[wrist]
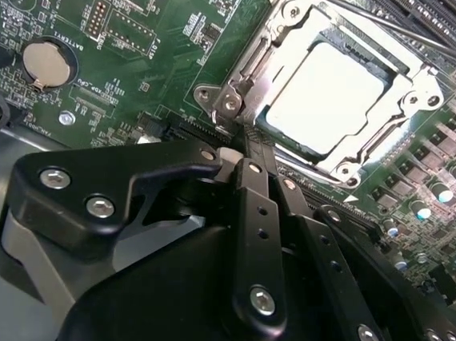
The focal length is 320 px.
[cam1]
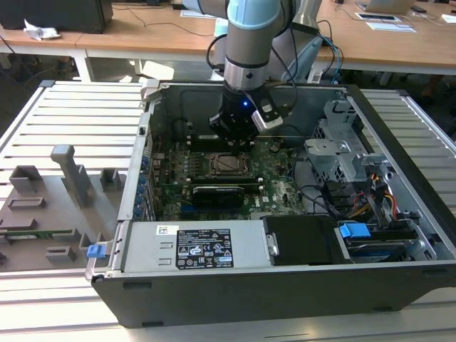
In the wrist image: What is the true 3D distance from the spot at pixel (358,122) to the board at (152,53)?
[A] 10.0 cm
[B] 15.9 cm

[A] 10.0 cm

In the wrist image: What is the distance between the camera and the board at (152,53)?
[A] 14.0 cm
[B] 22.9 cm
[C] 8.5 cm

[A] 14.0 cm

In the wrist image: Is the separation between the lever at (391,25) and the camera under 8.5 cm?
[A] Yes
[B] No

[B] No

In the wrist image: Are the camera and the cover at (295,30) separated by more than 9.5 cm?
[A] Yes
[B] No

[A] Yes

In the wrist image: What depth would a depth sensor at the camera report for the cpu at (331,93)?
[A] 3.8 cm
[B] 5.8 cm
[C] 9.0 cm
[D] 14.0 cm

[D] 14.0 cm

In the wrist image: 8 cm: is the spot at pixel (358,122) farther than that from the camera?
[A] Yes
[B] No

[A] Yes

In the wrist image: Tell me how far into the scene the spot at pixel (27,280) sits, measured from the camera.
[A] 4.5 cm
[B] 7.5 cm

[B] 7.5 cm

